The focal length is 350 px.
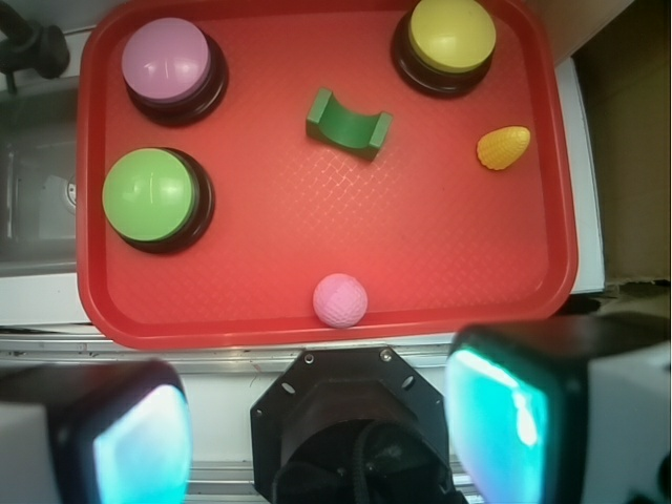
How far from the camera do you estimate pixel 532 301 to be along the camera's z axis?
28.6 cm

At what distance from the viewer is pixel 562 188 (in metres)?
0.283

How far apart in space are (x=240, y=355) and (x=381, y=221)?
0.166m

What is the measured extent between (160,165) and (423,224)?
217mm

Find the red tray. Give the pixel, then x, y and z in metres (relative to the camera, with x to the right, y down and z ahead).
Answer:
[315,236], at (-0.003, -0.017, 0.293)

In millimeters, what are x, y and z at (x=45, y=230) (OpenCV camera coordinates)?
(-253, -25, 304)

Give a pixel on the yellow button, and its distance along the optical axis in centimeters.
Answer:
(452, 37), 26.8 centimeters

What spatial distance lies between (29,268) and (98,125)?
14.7 cm

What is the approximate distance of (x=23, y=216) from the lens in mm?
304

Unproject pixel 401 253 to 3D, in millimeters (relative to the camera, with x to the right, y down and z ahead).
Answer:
(70, -3, 294)

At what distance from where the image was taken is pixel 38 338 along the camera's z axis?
30.1cm

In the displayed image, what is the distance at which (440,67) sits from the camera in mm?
274

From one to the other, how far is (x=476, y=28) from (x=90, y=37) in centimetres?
33.3

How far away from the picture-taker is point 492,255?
0.965ft

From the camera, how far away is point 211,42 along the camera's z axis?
281mm

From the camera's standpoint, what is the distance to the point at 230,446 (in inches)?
11.62
